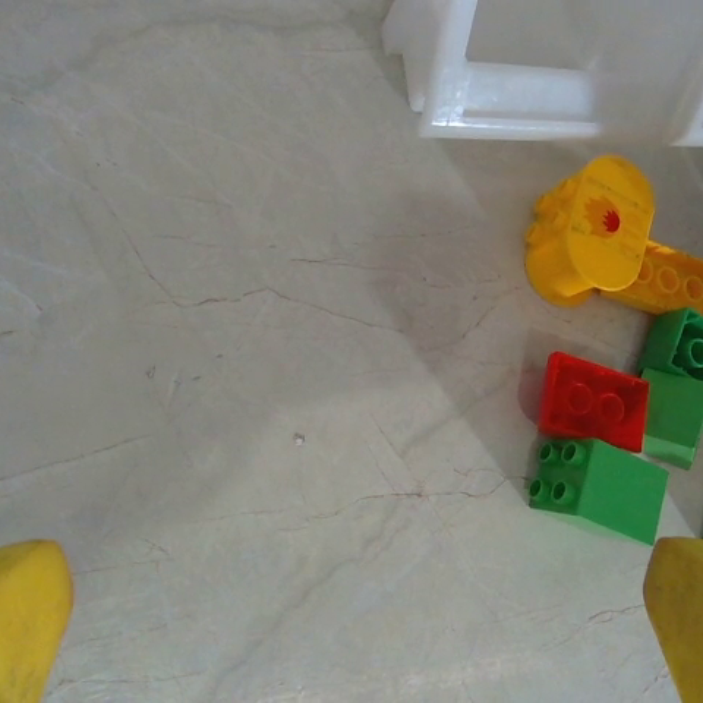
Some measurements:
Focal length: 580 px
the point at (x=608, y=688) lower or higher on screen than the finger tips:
lower
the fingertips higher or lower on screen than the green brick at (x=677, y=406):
lower
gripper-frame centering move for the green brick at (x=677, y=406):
right by 13.8 cm; down by 5.5 cm
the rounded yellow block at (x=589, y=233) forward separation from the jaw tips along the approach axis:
17.0 cm
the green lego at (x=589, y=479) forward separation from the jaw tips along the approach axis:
10.9 cm
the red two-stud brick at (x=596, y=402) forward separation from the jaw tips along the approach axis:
14.0 cm
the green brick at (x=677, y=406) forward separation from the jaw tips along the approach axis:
14.1 cm
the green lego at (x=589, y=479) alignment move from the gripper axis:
right by 9.1 cm; down by 6.9 cm
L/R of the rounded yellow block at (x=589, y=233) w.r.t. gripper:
right
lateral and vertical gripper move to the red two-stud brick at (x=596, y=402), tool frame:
right by 10.3 cm; down by 5.2 cm
